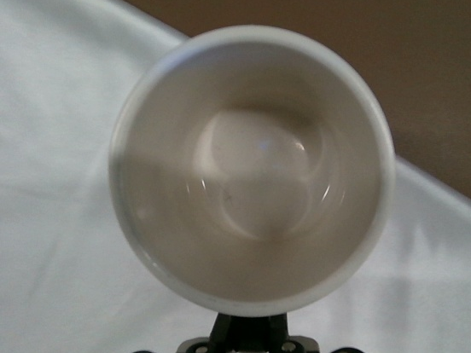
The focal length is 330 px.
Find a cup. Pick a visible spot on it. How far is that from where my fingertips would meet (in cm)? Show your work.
Where the fingertips would meet: at (253, 321), depth: about 16.4 cm
Cup: at (252, 154), depth: about 16.8 cm
Ahead = object depth - fingertip depth = 16.8 - 16.4 = 0.4 cm
Right of the fingertips: about 0.0 cm
Down from the fingertips: about -8.3 cm
Distance = sqrt(ahead^2 + right^2 + down^2) = sqrt(0.4^2 + 0.0^2 + (-8.3)^2) = 8.3 cm
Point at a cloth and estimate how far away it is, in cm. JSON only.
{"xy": [444, 305], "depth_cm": 24.1}
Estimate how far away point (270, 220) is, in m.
0.172
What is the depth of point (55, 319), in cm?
25.3
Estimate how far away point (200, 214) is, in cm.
16.0
